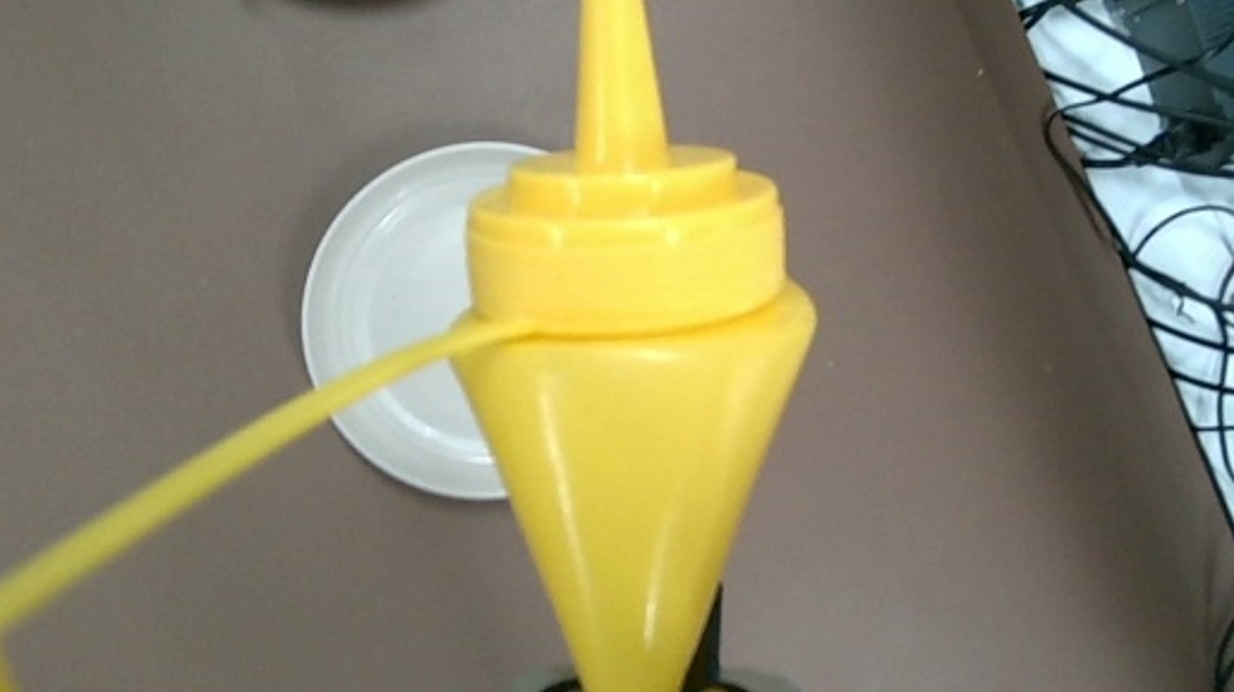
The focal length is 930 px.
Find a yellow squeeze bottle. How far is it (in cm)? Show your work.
Pixel: (636, 247)
Edge pixels: (485, 432), (812, 330)
Apparent size = √((812 - 485)² + (432 - 330)²) = 343 px
True size ≈ 3.9 cm
Distance = focal length · true size / apparent size = 930 · 3.9 / 343 = 10.6 cm
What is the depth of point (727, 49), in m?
0.576
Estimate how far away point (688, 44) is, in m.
0.570
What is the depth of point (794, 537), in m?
0.583
